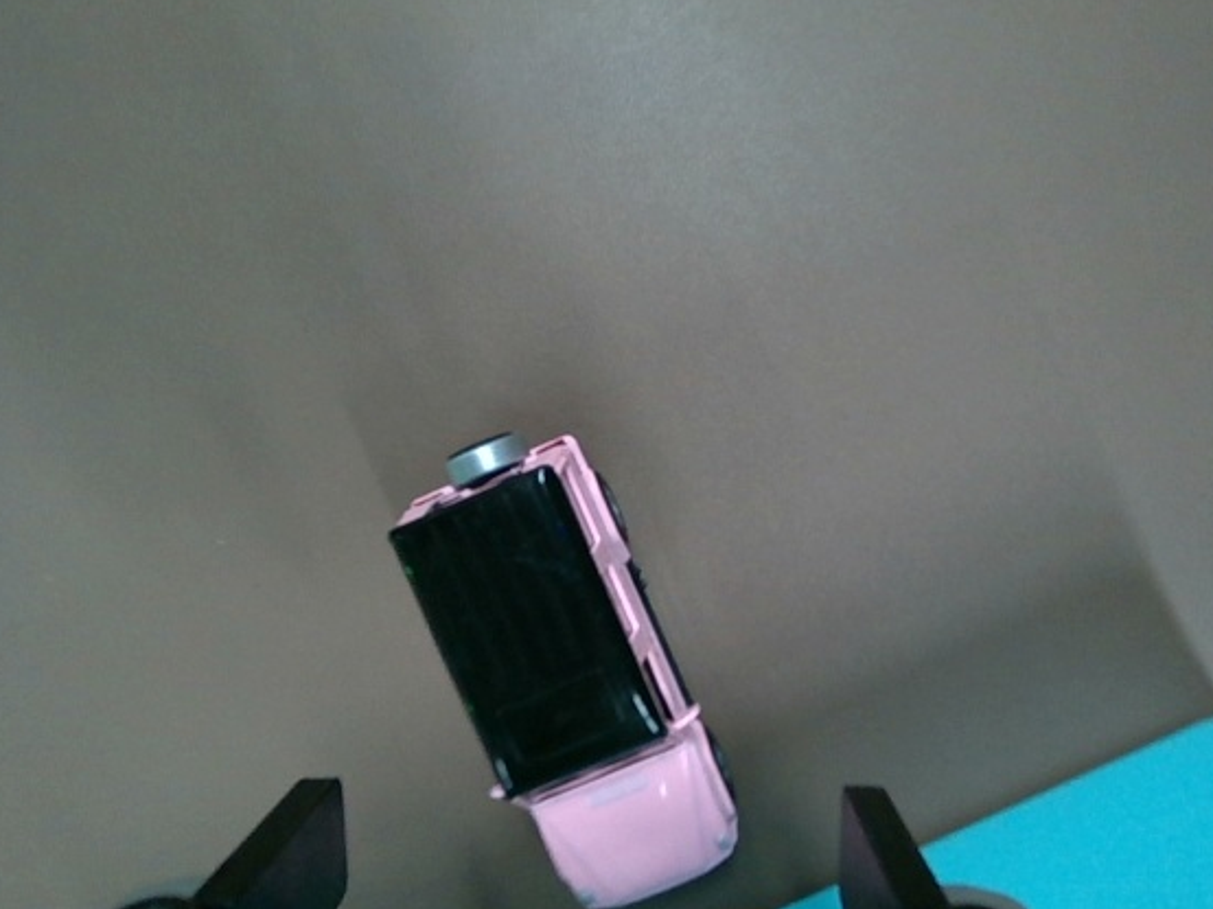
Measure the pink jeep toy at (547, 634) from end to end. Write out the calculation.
Actual span ≈ 12.4 cm
Edges: (468, 447), (656, 893)
Apparent span = √((656 - 468)² + (893 - 447)²) = 484 px
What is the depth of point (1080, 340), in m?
0.242
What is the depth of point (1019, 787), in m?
0.251
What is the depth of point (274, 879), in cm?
12.2
